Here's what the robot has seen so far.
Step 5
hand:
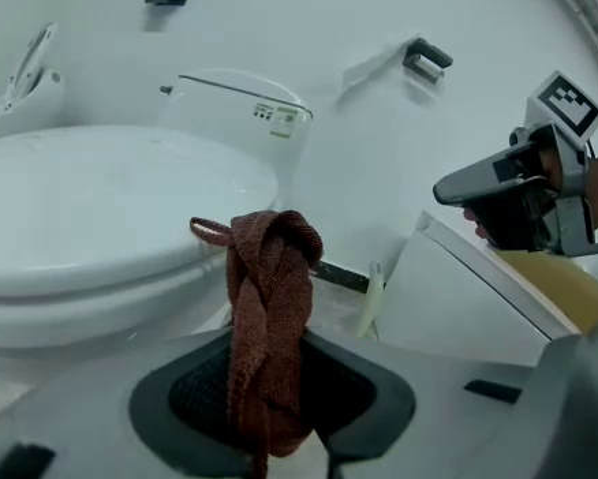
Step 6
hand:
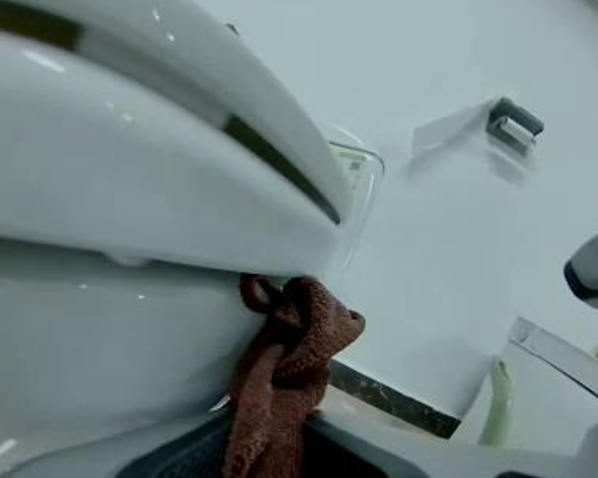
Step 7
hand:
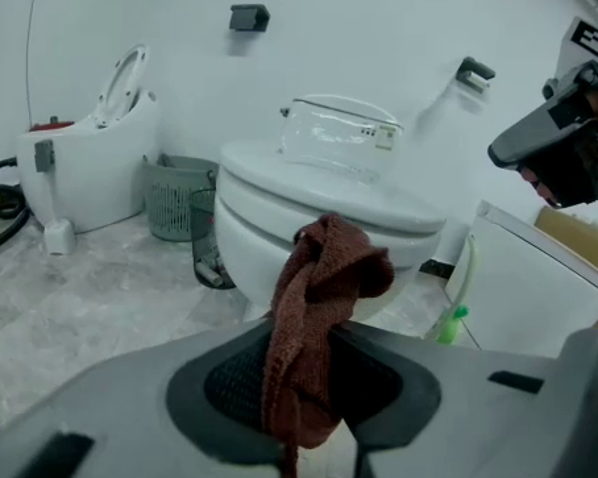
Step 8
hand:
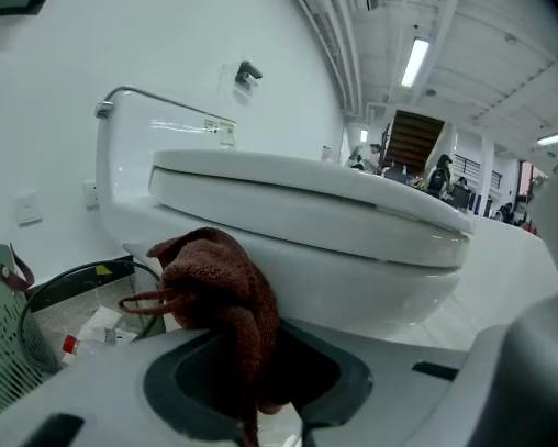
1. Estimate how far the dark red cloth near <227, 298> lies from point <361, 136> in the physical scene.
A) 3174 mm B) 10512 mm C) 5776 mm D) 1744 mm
C
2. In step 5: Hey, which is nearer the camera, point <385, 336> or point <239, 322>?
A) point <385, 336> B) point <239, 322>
B
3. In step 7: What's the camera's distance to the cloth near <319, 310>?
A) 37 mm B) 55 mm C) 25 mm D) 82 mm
D
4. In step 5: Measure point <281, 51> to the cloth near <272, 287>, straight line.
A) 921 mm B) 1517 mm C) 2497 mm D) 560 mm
A
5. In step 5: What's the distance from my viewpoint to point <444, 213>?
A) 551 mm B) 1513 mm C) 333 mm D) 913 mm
D
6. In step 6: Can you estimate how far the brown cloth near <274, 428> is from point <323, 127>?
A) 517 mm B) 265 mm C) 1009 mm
A
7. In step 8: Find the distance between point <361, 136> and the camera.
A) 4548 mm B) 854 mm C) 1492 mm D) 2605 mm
A
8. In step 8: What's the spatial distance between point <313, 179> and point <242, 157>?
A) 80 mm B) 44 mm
B
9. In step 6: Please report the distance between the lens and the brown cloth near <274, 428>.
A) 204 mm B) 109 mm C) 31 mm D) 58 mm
D
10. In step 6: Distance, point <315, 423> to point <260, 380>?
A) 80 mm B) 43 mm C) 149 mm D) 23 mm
D
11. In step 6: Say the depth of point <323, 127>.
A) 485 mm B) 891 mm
A
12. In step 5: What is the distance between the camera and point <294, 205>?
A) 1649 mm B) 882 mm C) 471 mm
B
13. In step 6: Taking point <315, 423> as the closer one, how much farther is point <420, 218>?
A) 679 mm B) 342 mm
A
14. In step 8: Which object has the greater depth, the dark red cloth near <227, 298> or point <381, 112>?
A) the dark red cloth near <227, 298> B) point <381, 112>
B
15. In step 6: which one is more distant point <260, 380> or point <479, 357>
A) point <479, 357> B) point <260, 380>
A
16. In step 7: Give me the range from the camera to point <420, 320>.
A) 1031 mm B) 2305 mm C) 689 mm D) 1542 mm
C
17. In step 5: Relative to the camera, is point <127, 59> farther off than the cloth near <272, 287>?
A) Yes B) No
A
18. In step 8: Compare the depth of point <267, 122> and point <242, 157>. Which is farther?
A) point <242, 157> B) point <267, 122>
B
